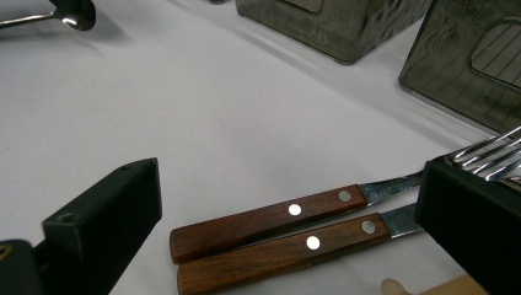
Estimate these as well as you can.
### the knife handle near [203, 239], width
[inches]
0.5 in

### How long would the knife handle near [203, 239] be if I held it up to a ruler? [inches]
3.7 in

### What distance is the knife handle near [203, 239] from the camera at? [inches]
4.8 in

